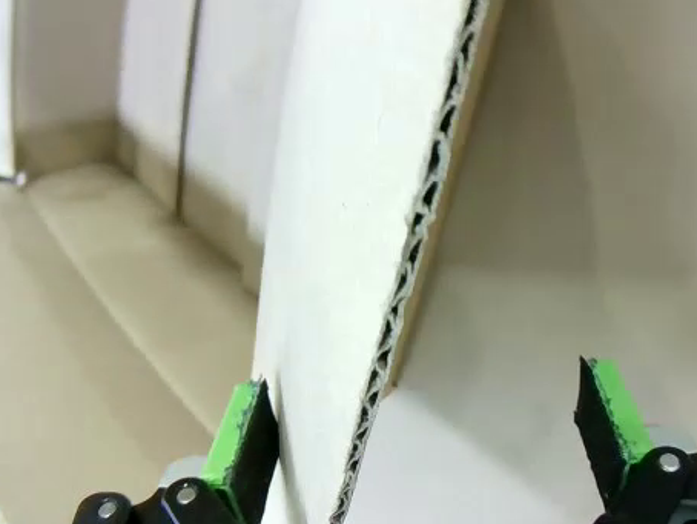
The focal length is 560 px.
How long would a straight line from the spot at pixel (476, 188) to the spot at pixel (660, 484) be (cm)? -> Approximately 17.3 centimetres
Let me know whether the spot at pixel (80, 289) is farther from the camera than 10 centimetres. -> Yes
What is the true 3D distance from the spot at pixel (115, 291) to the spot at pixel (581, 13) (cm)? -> Approximately 28.9 centimetres
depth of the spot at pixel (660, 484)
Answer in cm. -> Approximately 8.6 centimetres
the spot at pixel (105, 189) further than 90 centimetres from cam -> No
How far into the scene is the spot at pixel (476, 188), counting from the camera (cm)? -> Approximately 24.2 centimetres
